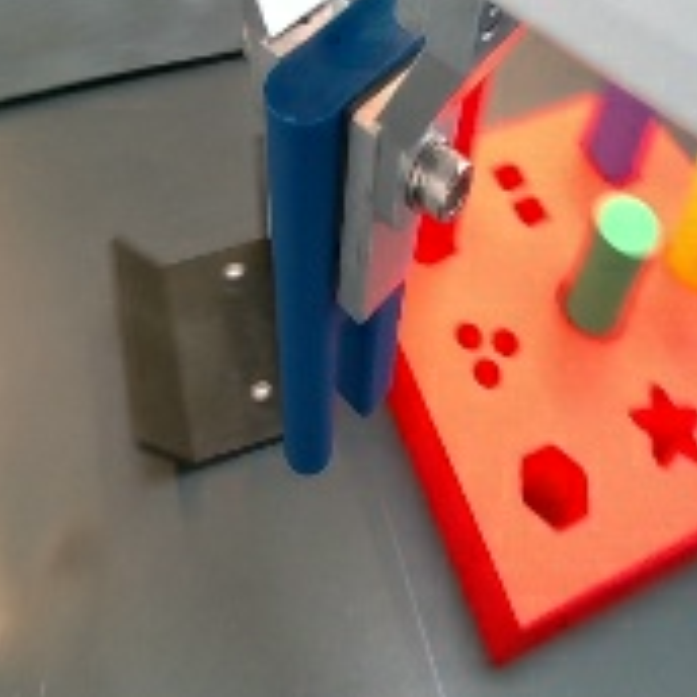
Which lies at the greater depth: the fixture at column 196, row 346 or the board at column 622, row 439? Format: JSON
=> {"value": "fixture"}
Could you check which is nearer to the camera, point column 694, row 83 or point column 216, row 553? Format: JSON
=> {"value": "point column 694, row 83"}
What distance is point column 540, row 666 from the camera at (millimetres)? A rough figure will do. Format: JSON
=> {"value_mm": 330}
